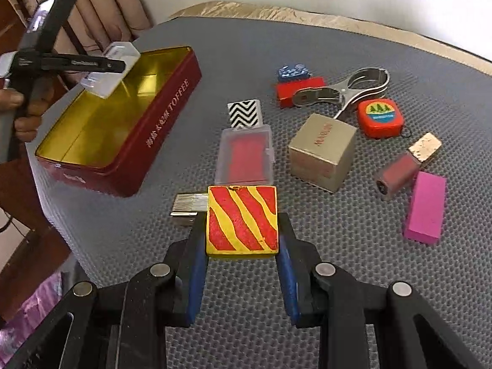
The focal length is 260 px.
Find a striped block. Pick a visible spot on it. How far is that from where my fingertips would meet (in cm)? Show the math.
Where the fingertips would meet: pixel (242, 225), depth ≈ 12.9 cm
Striped block: pixel (241, 221), depth ≈ 9.9 cm
Ahead = object depth - fingertip depth = 9.9 - 12.9 = -3.0 cm
Right of the fingertips ≈ 0.0 cm
Down from the fingertips ≈ -1.0 cm
Straight-line distance = √(ahead² + right² + down²) = √((-3.0)² + 0.0² + (-1.0)²) = 3.2 cm
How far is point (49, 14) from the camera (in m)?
0.189
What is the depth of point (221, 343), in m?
0.139
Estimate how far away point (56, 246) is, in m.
0.890
